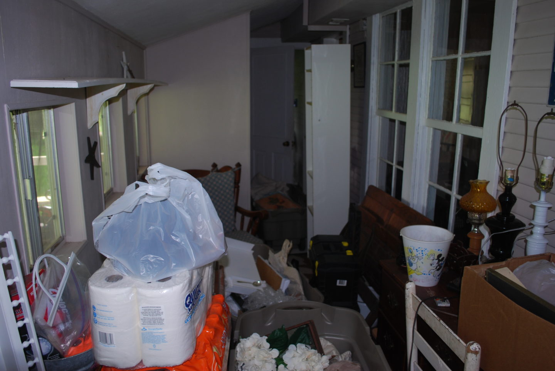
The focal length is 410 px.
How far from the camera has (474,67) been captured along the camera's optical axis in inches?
76.9

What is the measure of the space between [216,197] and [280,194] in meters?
1.07

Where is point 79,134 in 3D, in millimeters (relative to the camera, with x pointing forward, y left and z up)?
(1796, 860, 222)

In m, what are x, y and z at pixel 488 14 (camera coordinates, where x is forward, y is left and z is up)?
(1.80, -0.92, 0.75)

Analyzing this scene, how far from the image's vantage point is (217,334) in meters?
1.34

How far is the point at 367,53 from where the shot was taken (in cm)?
322

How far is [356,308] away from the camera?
2596mm

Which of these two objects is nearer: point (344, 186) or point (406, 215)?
point (406, 215)

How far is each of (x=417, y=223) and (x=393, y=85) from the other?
1145 millimetres

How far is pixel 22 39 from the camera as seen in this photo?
4.03 ft

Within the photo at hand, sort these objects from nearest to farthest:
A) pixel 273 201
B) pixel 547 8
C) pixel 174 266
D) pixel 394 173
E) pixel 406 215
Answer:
pixel 174 266 < pixel 547 8 < pixel 406 215 < pixel 394 173 < pixel 273 201

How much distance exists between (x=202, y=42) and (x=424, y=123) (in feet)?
7.84

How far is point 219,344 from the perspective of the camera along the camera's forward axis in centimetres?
131

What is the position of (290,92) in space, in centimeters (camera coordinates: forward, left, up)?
(489, -15, 110)

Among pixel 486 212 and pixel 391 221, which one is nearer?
pixel 486 212

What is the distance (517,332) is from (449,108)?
1.46 metres

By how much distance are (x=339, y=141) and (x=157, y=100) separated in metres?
1.86

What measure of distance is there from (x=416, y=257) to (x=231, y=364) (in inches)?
32.2

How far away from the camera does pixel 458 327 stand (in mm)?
1297

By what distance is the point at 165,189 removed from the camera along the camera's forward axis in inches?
48.0

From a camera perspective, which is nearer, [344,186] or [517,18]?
[517,18]

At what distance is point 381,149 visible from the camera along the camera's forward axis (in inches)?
127

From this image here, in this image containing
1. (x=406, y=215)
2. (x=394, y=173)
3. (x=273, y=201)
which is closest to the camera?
(x=406, y=215)
